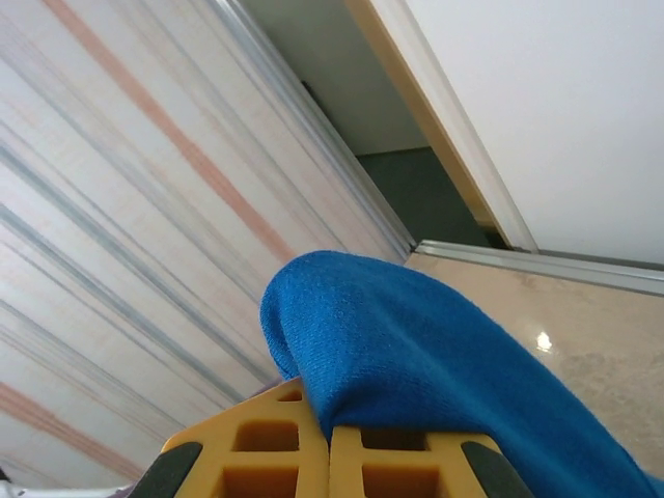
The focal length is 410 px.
- For this image, determine the depth of the spot at (452, 247).
- 0.932 m
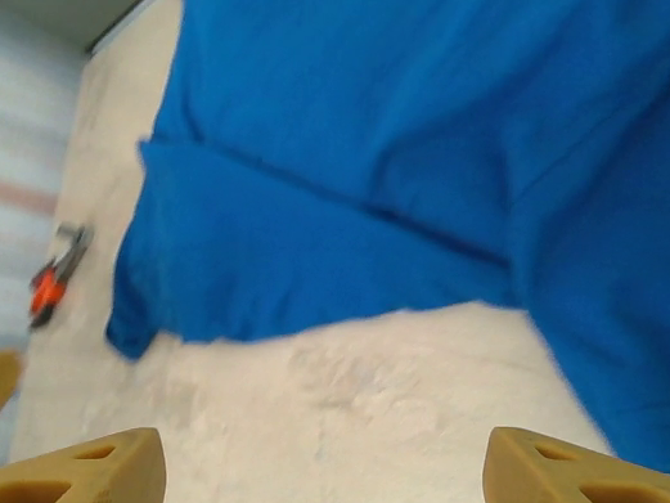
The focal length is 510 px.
- For this image, determine the depth of the spot at (417, 230).
- 0.287 m
